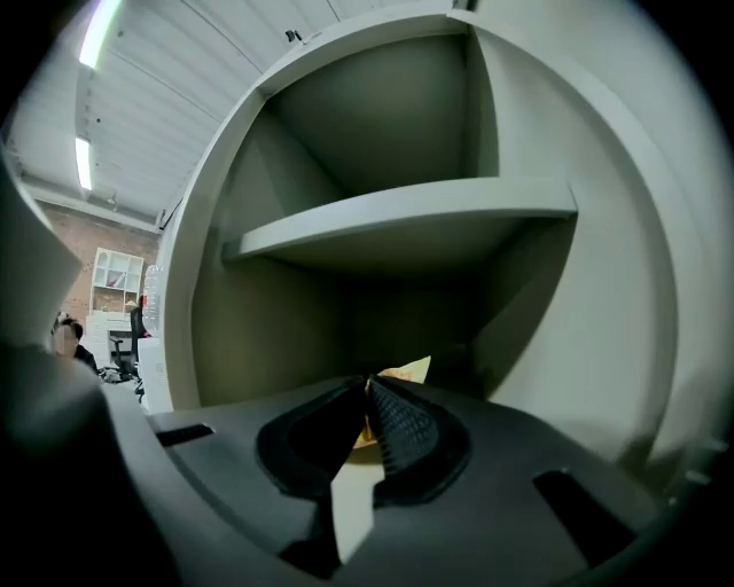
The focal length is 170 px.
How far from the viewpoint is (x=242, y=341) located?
0.558 feet

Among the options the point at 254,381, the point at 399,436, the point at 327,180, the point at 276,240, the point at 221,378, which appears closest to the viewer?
the point at 399,436

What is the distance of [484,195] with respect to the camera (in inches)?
2.84

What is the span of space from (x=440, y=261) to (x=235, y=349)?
266mm

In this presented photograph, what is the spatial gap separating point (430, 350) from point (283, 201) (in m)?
0.430

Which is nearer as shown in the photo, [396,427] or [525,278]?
[396,427]

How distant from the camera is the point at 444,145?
249 mm

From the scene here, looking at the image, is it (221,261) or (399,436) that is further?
(221,261)

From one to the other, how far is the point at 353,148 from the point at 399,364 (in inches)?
19.40

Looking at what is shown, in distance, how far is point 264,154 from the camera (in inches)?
7.44

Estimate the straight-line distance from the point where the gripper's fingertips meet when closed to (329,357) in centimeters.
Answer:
26.2

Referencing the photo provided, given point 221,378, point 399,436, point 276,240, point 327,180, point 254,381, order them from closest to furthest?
point 399,436, point 276,240, point 221,378, point 254,381, point 327,180

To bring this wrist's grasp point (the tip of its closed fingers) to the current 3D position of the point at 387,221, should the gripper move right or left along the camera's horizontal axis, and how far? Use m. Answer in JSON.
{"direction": "right", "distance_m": 0.019}

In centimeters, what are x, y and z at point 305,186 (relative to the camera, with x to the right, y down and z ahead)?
(-11.1, -19.5, 28.2)

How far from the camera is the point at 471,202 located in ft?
0.244

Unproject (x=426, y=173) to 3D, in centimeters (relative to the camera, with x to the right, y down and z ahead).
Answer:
(13.6, -26.7, 33.5)

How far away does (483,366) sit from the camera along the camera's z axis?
23.4cm

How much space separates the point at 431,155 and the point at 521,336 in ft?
1.146

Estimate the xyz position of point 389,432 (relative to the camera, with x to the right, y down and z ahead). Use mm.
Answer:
(13, 79, 81)

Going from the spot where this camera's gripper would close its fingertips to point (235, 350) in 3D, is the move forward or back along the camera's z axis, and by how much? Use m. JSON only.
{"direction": "forward", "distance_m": 0.054}

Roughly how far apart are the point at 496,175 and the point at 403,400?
243mm

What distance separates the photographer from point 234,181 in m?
0.157

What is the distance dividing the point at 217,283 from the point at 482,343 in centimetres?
37.1

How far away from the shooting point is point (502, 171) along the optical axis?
0.435 feet

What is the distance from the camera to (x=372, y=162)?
0.313 metres

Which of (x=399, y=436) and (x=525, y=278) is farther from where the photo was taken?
(x=525, y=278)

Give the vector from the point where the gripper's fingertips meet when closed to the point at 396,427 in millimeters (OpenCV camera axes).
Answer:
(23, 17, -31)
